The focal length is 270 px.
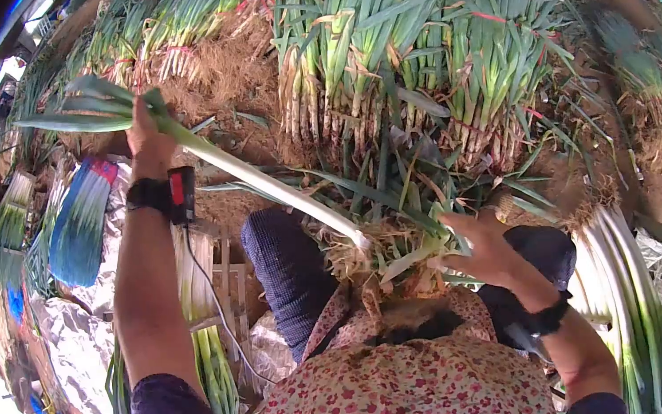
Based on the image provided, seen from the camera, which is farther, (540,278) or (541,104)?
(541,104)

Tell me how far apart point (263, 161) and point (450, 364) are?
0.938m

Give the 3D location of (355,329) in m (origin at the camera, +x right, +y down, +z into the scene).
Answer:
(0.030, 0.158, 0.326)

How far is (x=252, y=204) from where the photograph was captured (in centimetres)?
97.7

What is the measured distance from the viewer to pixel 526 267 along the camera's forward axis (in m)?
0.280

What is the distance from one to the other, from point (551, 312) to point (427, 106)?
0.729 metres

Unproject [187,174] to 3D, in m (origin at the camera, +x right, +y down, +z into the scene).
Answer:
(-0.175, -0.043, 0.297)

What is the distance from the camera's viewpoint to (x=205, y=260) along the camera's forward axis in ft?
2.336

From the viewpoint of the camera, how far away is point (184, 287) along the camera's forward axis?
1.947ft

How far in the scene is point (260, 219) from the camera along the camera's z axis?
0.476m

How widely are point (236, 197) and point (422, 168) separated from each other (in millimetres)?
660

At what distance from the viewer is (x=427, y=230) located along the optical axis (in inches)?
27.81

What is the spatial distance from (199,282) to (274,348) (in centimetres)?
35.6

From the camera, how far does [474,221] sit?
0.349 m

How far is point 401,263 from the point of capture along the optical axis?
682 mm

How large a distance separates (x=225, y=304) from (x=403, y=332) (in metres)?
0.586

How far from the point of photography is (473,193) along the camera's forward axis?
819 millimetres

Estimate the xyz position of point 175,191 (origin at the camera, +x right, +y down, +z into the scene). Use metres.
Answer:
(-0.186, -0.023, 0.288)

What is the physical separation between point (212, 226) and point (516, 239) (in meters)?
0.811
